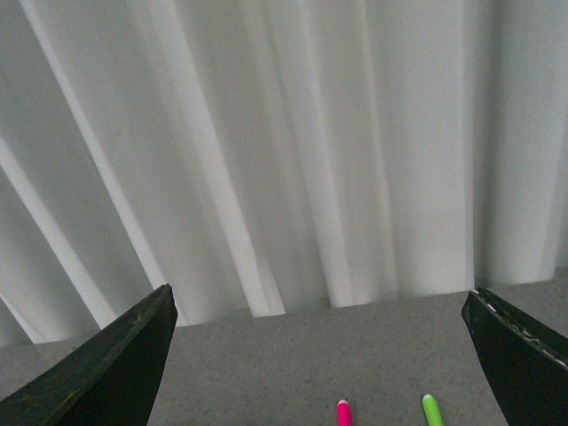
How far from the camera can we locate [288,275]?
608mm

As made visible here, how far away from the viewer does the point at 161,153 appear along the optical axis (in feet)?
1.683

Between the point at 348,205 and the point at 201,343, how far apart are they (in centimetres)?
33.3

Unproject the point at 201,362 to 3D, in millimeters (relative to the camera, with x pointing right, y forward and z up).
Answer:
(-129, 552, -228)

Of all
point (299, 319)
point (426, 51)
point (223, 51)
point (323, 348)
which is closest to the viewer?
point (426, 51)

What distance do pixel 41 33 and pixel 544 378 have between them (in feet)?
1.808

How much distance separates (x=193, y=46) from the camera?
42.3cm

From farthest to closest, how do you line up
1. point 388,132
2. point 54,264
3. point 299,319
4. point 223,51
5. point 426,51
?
point 54,264
point 299,319
point 388,132
point 223,51
point 426,51

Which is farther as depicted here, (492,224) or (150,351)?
(492,224)

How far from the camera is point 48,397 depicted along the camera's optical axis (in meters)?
0.060

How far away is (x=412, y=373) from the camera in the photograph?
45.0cm

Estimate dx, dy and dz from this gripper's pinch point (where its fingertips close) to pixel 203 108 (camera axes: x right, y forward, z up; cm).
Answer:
(-11.1, 35.0, 16.1)

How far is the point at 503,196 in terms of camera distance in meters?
0.503

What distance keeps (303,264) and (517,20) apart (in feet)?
1.434

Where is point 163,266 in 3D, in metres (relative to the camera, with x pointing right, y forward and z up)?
(-0.196, 0.575, -0.080)

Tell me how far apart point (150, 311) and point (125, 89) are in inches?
18.09

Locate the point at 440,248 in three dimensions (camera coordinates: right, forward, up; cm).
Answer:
(23.5, 53.0, -4.7)

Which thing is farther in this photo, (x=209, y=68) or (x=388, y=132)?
(x=388, y=132)

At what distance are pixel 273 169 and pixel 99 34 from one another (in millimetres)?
278

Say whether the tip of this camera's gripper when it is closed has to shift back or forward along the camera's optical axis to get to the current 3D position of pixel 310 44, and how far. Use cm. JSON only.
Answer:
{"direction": "forward", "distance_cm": 31.9}

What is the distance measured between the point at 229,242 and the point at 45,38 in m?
0.353

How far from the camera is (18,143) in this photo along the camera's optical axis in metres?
0.495

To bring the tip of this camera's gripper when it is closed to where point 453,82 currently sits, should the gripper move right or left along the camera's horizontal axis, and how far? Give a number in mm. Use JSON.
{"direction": "right", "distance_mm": 189}

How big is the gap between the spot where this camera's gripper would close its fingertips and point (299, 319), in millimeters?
506

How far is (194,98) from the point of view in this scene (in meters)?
0.448

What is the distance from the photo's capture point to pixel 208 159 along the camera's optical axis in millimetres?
486

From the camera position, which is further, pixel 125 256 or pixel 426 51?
pixel 125 256
